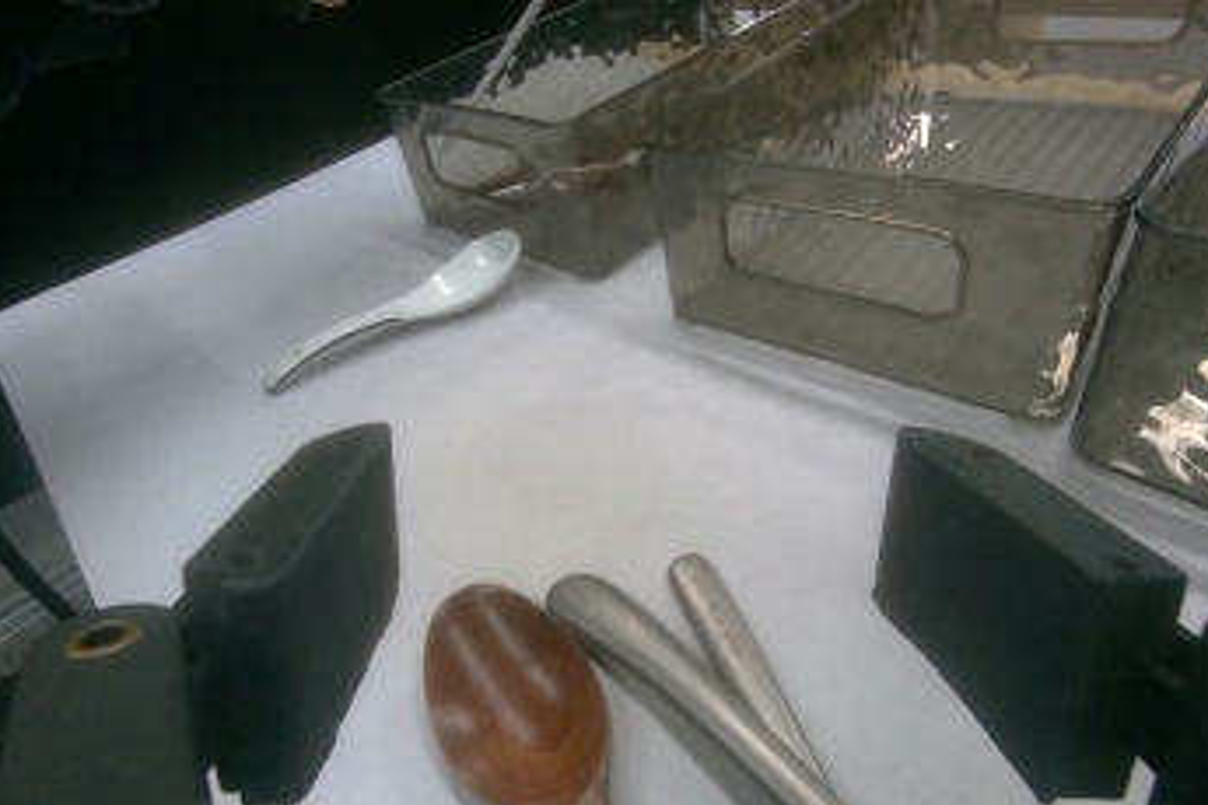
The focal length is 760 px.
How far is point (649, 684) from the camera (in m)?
0.20
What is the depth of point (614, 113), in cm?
32.3
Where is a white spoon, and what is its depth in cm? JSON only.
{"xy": [470, 278], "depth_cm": 36.3}
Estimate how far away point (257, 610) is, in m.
0.07
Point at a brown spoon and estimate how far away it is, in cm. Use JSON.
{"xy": [516, 705], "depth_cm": 18.0}
